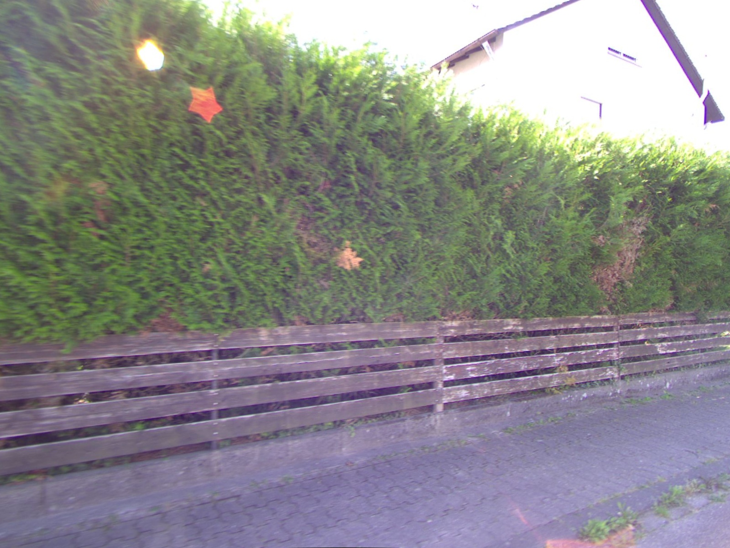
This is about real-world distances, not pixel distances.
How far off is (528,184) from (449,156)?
49.1 inches

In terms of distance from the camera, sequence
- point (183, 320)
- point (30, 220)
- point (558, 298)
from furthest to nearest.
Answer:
point (558, 298) → point (183, 320) → point (30, 220)

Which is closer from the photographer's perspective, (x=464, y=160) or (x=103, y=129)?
(x=103, y=129)

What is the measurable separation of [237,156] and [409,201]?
1527 millimetres

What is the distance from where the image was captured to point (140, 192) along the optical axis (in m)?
2.75

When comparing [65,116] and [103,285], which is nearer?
[65,116]

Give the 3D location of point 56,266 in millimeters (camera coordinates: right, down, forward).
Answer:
(-1781, -38, 2516)

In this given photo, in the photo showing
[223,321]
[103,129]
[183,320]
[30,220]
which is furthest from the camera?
[223,321]

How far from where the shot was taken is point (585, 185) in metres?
5.18

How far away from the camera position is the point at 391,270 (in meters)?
3.95

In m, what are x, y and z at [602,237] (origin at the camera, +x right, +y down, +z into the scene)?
(2.60, -0.38, 5.04)

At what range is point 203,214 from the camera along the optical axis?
9.87ft

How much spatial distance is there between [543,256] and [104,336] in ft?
13.4

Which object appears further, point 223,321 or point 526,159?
point 526,159

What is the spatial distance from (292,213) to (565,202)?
3.10m

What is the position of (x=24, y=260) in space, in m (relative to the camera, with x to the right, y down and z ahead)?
(-1.89, -0.07, 2.41)

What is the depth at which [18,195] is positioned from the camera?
7.93 feet

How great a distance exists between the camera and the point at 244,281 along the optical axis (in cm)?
313

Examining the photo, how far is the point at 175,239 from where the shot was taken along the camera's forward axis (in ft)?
9.52

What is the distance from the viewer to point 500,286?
15.0ft

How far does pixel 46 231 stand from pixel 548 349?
16.7 ft

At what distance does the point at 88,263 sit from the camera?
264 centimetres

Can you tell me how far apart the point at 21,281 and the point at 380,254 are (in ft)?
8.07
